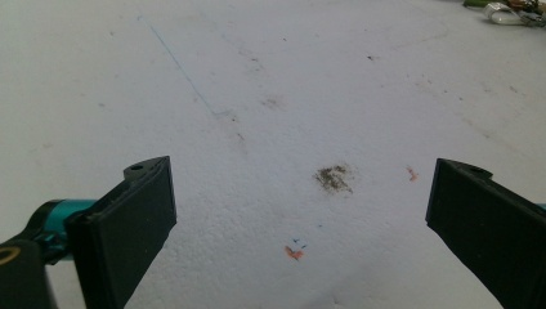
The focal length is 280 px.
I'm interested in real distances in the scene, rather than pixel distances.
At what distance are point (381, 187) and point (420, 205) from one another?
2.5cm

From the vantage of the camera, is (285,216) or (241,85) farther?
(241,85)

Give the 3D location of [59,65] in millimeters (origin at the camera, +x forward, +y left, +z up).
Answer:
(200, 154, 65)

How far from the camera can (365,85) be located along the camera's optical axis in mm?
240

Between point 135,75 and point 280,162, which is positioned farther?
point 135,75

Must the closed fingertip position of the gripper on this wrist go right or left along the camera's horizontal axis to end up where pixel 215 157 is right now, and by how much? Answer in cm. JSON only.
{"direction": "left", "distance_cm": 4.4}

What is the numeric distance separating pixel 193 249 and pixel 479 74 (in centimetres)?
32.1

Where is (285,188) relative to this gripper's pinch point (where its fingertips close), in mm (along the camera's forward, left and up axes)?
(49, 3, -12)

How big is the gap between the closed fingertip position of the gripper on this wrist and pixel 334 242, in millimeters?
55

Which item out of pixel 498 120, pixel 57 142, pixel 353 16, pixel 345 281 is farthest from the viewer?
pixel 353 16

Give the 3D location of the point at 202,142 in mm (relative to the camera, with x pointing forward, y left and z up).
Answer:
(175, 44, 8)

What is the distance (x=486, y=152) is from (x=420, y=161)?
2.43 inches

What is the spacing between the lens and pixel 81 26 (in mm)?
235

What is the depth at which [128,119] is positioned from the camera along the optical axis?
0.582 ft

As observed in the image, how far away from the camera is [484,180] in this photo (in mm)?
77

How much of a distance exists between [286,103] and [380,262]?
0.405ft

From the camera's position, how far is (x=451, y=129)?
0.220m

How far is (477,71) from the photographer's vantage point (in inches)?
11.33

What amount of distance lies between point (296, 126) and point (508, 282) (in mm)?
144

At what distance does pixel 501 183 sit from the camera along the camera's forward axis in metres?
0.191

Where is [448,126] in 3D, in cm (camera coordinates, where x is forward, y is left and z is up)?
(22.2, -14.0, 2.2)

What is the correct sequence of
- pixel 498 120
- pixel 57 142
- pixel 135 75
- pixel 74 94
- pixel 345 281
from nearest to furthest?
pixel 345 281 < pixel 57 142 < pixel 74 94 < pixel 135 75 < pixel 498 120

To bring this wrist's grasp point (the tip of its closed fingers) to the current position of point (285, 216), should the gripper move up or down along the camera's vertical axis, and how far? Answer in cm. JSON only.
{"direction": "down", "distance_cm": 2.6}

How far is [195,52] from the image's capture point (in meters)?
0.234

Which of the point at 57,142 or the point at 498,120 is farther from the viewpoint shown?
the point at 498,120

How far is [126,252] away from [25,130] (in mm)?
150

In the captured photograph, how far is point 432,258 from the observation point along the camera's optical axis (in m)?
0.148
